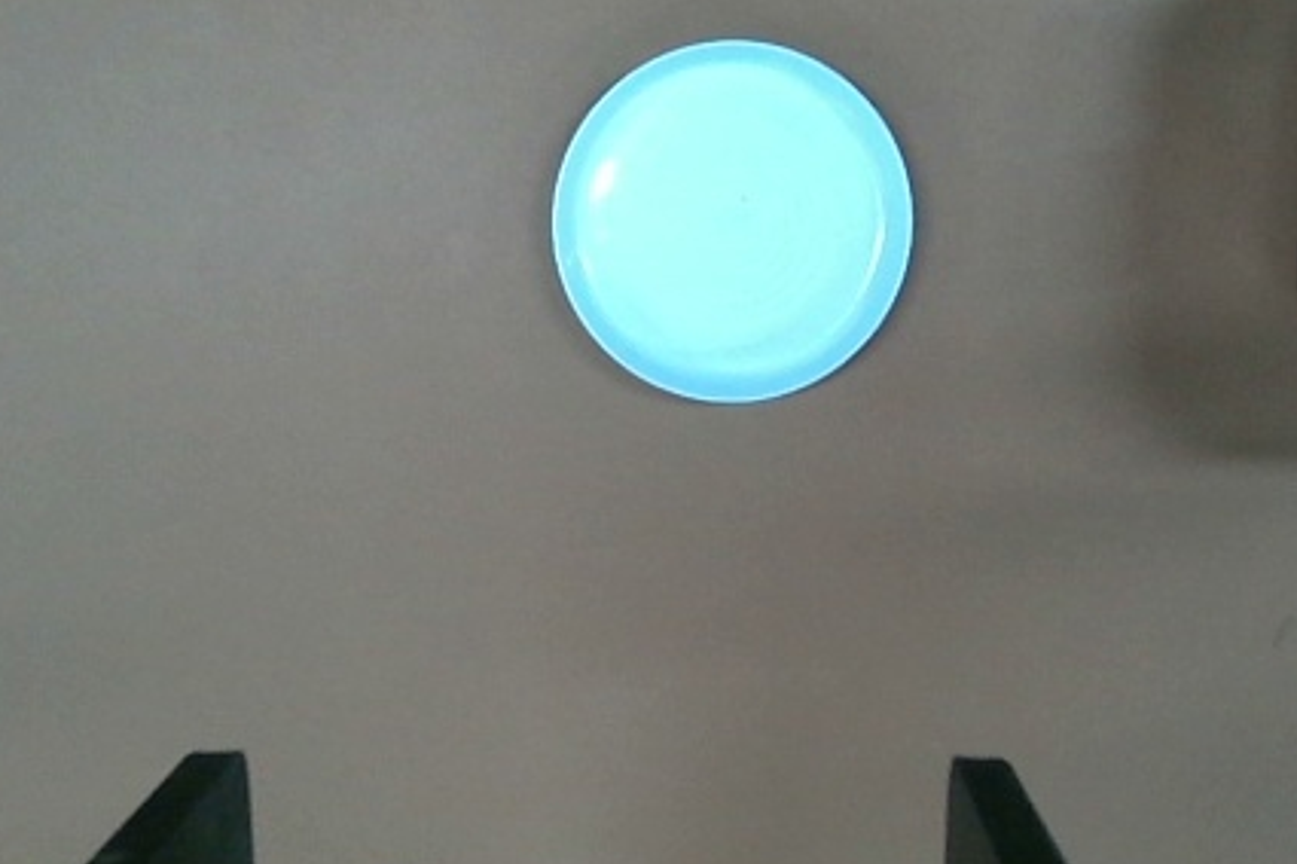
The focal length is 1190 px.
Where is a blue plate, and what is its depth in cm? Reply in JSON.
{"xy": [733, 196], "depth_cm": 62.0}
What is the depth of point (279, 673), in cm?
66.9
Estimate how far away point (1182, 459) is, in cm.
63.4
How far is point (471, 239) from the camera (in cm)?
63.5
